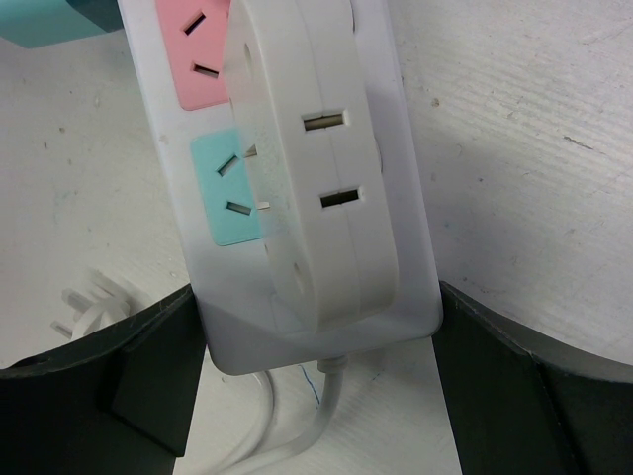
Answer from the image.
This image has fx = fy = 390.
Q1. Determine whether the flat white adapter at (326,168) is positioned farther from the camera than the spot at pixel (7,137).
A1. no

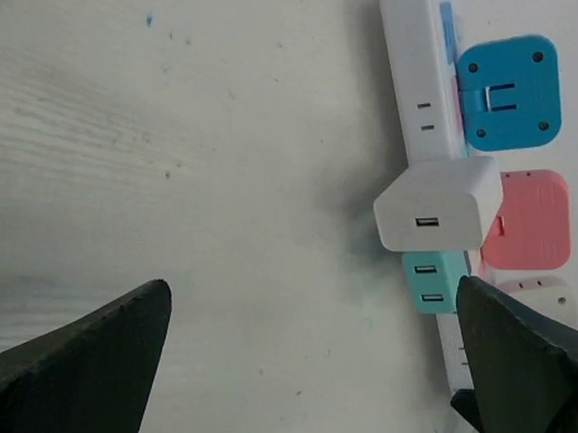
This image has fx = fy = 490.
Q2. Determine whether the teal charger at (434,281) is positioned farther from the camera than the white charger at (434,206).
A2. yes

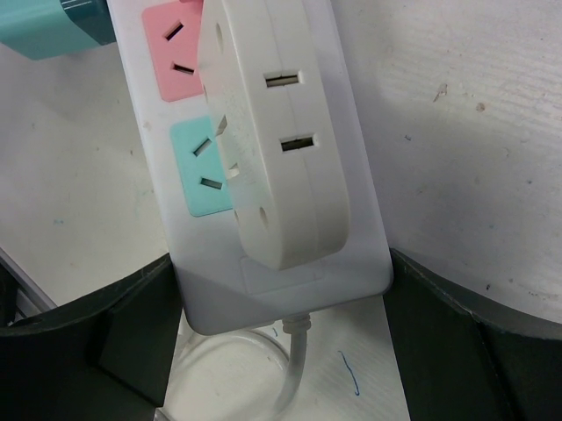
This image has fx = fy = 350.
Q3. Determine whether the cream adapter at (281,132) is positioned farther from the camera than the spot at pixel (383,234).
A3. no

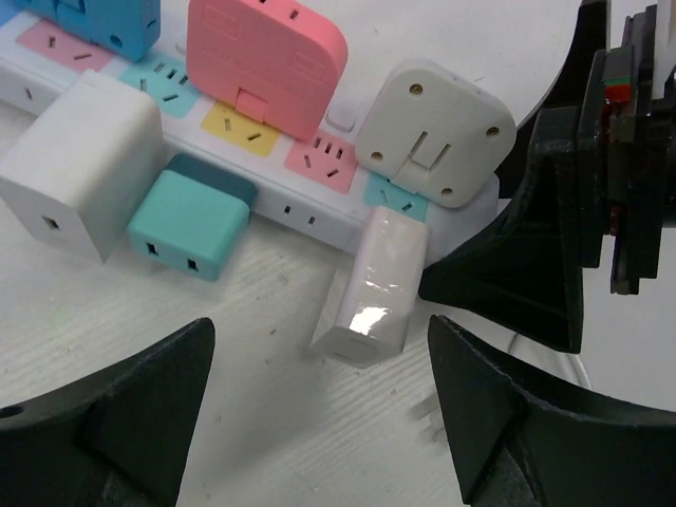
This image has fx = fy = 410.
Q4. Determine whether the white cube charger at (79,180) is positioned farther from the camera than the cream square adaptor at (433,132).
A4. no

